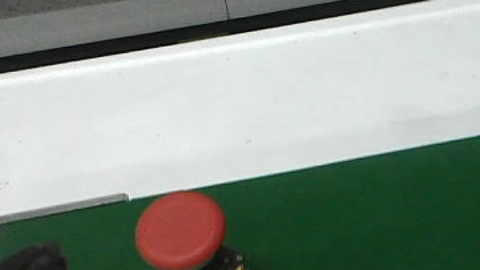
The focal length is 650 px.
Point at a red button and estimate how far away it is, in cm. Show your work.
Pixel: (181, 228)
Edges: (136, 232), (224, 232)
Span in the image = 224 - 136 = 88 px
True span ≈ 3.8 cm
Distance = focal length * true span / span in the image = 650 * 3.8 / 88 = 28.1 cm
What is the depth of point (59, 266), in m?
0.103
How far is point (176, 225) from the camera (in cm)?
28.5
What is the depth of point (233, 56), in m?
0.535
